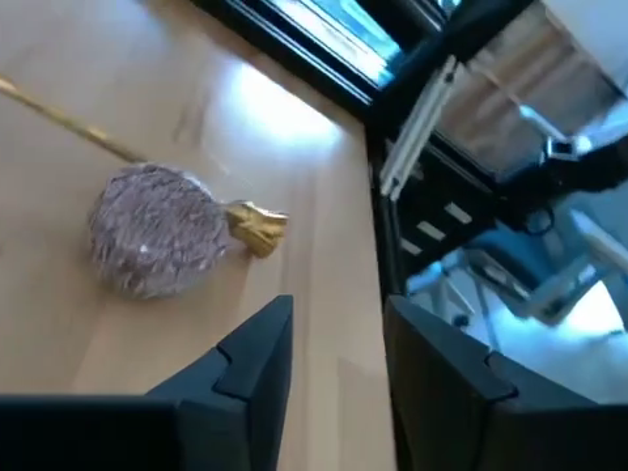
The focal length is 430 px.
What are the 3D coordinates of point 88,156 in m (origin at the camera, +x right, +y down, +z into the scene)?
(-0.126, -0.044, 0.231)

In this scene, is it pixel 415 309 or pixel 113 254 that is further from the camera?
pixel 113 254

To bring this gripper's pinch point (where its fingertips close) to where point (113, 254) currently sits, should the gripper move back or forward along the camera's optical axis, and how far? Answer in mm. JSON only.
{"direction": "forward", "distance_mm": 66}

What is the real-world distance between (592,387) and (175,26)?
306.8 cm

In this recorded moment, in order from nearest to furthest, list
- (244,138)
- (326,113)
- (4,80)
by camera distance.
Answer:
(4,80) < (244,138) < (326,113)

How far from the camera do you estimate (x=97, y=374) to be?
17.5cm

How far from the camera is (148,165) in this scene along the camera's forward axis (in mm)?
204

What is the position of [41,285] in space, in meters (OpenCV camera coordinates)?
(-0.119, 0.022, 0.179)

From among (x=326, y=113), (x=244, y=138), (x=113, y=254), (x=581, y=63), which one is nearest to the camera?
(x=113, y=254)

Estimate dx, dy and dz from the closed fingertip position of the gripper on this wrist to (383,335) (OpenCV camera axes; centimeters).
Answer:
(4.5, 5.3, 20.1)

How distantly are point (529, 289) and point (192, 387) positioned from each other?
160.8 centimetres

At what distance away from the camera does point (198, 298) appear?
0.227m

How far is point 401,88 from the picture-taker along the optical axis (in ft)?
1.514

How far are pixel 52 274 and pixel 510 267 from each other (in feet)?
4.861

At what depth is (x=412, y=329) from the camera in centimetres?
8.6

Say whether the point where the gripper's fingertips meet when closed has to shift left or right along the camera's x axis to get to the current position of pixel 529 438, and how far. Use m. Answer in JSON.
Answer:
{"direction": "right", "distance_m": 0.019}

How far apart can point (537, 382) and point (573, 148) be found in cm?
58.6

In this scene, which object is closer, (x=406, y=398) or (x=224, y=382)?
(x=224, y=382)

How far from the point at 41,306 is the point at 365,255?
23.9cm

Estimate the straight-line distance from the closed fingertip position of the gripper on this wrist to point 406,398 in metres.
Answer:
0.028

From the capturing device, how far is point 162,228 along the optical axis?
0.625ft

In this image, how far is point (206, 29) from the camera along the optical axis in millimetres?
386

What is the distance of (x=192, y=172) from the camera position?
0.906 ft

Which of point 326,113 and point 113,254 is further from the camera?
point 326,113

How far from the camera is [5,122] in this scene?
0.689 feet

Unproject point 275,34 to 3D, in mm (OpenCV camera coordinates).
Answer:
(-40, -204, 430)

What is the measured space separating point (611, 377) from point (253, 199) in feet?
11.145
